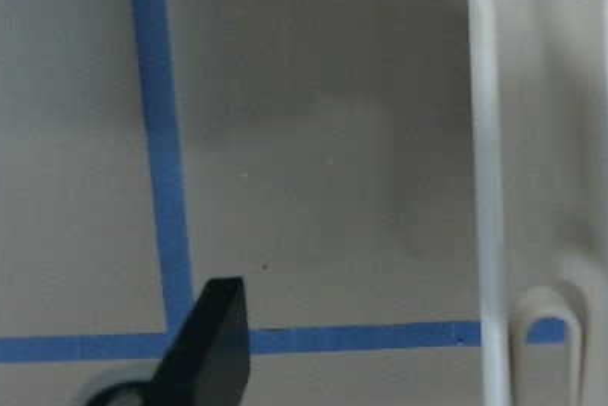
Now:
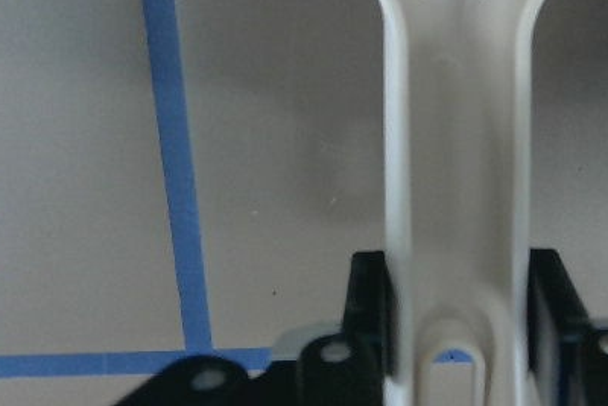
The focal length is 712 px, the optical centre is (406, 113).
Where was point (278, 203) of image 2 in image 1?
[271, 163]
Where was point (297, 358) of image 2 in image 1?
on the gripper
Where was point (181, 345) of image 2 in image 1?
[162, 327]
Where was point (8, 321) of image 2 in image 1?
out of view
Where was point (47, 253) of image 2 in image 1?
[16, 220]
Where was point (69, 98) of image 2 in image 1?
[43, 44]
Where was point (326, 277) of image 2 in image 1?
[322, 248]
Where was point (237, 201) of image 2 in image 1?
[226, 162]
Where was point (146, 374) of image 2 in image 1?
[123, 361]
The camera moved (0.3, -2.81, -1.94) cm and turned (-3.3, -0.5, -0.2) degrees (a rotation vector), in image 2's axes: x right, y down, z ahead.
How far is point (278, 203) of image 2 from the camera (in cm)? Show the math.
Match in image 1: (271, 163)
Lens distortion: small
Without the rotation = (271, 163) rotated by (3.3, 0.5, 0.2) degrees = (278, 121)
Disparity in y = 121 - 203 = -82 px
Pixels from centre = 121 - 113 = 8 px
Depth = (focal length * move down - pixels from centre * move ahead) / disparity = (712 * (-2.81) - 8 * (-1.94)) / (-82) = (-2000.72 - (-15.52)) / (-82) = -1985.2 / (-82) = 24.2 cm
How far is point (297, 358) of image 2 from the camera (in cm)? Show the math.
Match in image 1: it moves with the camera, so can't triangulate
Depth by eye ≈ 10.9 cm
